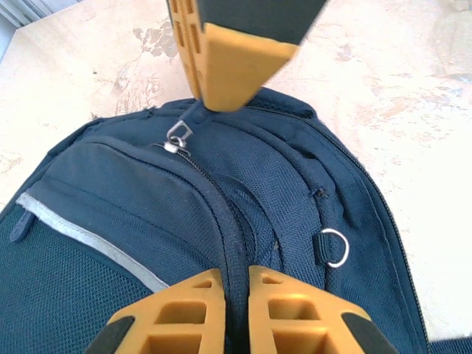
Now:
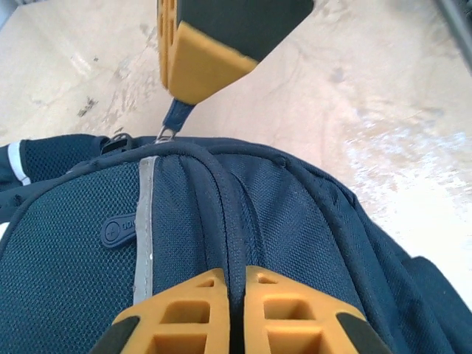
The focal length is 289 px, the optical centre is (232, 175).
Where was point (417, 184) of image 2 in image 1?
[449, 165]
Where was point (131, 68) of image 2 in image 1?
[130, 76]
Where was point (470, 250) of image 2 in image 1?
out of view
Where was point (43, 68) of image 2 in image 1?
[46, 89]
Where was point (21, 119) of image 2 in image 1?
[32, 143]
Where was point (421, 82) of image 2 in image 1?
[442, 46]
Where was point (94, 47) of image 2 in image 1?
[92, 60]
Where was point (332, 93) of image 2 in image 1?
[341, 73]
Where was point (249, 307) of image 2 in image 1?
on the gripper
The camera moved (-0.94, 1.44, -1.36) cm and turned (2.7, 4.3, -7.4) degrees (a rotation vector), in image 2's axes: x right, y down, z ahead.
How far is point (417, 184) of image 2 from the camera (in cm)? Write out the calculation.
Same point in image 1: (449, 165)
Lens distortion: small
With the camera's turn undone = (449, 165) rotated by (-2.7, -4.3, 7.4) degrees = (416, 204)
Shift in y = 204 - 184 = 20 px
Pixels from centre = 204 - 175 = 29 px
Depth = (focal length * move down - pixels from centre * move ahead) / shift = (289 * 1.44 - 29 * (-1.36)) / 20 = (416.16 - (-39.44)) / 20 = 455.6 / 20 = 22.8 cm
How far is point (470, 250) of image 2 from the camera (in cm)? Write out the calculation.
Same point in image 1: out of view, so can't triangulate
Depth ~ 20.1 cm
